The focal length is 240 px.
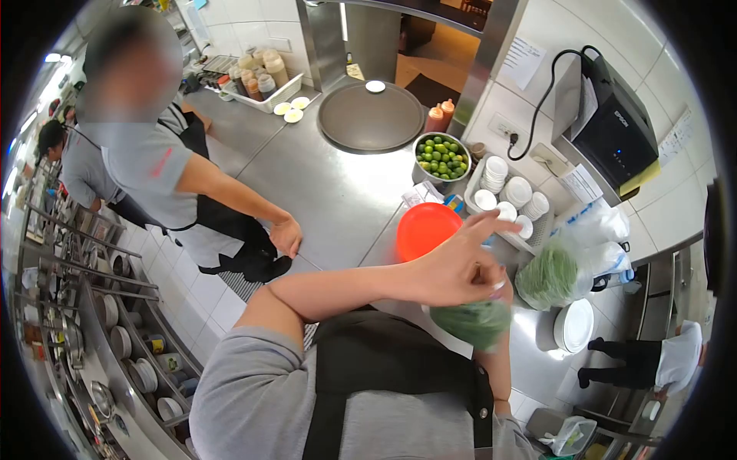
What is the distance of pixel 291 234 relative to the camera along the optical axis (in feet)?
2.16

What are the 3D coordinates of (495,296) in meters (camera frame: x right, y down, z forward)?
(0.166, 0.075, 0.256)

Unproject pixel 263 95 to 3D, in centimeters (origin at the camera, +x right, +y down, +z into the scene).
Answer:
(-39.9, -56.7, 76.2)

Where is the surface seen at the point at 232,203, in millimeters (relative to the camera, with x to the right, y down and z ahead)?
(-320, -81, 510)

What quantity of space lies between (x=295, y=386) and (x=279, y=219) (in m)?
0.52

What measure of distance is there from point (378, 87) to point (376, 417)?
1024mm

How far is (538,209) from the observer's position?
597mm

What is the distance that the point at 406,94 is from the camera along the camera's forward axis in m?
0.83

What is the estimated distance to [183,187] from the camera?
39.3cm

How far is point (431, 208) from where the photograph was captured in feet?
1.58

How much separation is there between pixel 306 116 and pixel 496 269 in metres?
0.85

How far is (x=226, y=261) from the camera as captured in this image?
0.71 metres

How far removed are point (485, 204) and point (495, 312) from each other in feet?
1.52

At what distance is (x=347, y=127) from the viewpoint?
2.609 ft

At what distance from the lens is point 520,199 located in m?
0.60

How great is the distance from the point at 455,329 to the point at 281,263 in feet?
4.16

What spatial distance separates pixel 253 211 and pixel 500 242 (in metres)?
0.74

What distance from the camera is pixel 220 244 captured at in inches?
25.92
